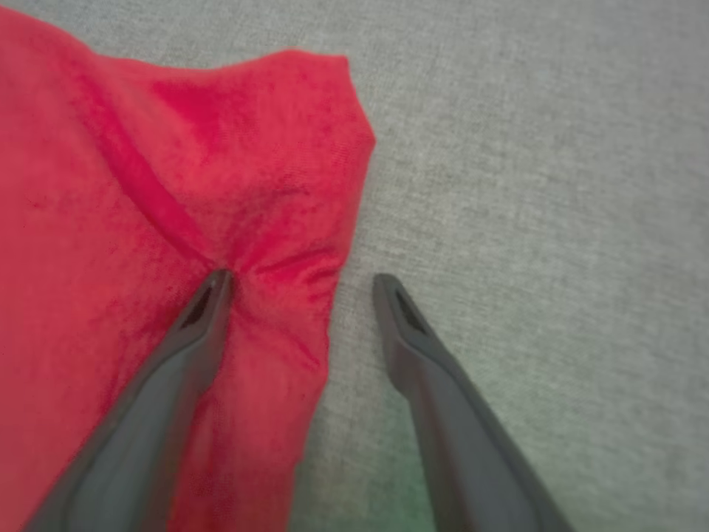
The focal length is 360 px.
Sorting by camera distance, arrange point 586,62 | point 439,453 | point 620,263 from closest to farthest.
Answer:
point 439,453
point 620,263
point 586,62

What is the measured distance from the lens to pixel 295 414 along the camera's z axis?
91 millimetres

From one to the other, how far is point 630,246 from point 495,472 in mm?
83

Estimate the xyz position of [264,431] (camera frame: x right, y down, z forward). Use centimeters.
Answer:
(-2.3, 4.2, 8.9)

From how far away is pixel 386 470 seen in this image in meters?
0.09

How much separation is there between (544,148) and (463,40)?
0.05 metres

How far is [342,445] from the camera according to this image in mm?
89

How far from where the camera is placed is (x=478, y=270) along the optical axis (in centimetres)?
10.3

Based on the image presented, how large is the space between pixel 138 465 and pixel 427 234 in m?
0.09

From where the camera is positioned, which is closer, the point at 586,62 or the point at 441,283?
the point at 441,283

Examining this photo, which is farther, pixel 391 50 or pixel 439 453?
pixel 391 50

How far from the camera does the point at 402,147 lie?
0.368 feet

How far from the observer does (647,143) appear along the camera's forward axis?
121mm

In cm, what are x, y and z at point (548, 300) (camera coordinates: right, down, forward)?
(5.1, 0.9, 10.3)

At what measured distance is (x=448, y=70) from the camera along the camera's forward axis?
12.3 centimetres

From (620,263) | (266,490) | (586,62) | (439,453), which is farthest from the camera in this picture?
(586,62)

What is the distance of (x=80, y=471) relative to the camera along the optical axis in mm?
50

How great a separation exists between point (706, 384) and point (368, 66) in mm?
132

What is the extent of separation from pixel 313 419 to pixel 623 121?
0.432 ft

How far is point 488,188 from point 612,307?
45 millimetres

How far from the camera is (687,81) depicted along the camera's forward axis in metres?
0.13

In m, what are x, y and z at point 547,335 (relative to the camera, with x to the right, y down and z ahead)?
(0.050, 0.018, 0.100)
